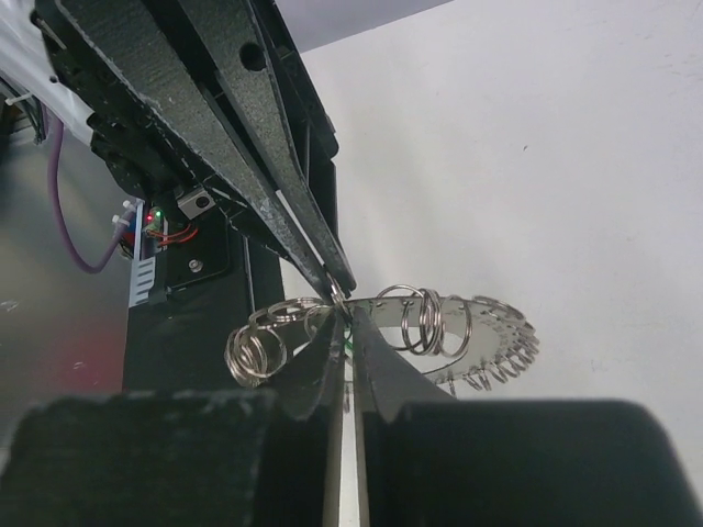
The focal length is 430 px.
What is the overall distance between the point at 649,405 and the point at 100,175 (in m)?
0.65

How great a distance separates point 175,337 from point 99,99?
21.8 centimetres

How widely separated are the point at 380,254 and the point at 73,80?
0.882 ft

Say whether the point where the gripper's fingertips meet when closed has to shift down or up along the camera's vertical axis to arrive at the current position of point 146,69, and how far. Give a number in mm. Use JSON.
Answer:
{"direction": "up", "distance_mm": 80}

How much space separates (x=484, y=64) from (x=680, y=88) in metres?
0.20

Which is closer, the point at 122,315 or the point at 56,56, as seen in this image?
the point at 56,56

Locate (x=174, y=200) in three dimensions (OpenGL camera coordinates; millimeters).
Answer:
(-178, 68, -425)

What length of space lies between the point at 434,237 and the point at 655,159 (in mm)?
215

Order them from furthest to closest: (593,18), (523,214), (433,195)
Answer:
(593,18) > (433,195) > (523,214)

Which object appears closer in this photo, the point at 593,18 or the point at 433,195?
the point at 433,195

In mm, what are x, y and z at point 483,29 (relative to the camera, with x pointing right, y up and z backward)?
(168, 308, -546)

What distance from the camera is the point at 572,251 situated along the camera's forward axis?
36.6 centimetres

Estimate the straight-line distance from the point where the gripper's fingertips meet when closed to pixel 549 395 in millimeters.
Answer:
234

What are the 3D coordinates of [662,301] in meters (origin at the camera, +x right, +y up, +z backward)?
(0.241, -0.025, -0.330)

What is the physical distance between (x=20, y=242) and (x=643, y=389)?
0.68m

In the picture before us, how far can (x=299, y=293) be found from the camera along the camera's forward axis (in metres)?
0.41

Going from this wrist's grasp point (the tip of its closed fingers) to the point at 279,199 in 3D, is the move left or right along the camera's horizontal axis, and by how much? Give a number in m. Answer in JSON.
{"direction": "left", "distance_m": 0.022}

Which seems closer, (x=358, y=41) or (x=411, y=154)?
(x=411, y=154)

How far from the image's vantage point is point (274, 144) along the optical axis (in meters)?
0.14

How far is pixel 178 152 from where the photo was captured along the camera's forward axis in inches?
6.76

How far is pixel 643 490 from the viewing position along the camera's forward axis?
0.096 ft

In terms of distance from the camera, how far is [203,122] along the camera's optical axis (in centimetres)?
13.7

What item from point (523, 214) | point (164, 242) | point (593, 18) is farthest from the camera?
point (593, 18)

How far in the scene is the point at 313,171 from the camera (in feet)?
0.59

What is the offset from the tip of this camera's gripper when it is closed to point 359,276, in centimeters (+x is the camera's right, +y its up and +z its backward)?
(0.8, 1.1, -25.2)

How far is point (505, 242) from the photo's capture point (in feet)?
1.26

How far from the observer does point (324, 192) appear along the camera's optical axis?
173 mm
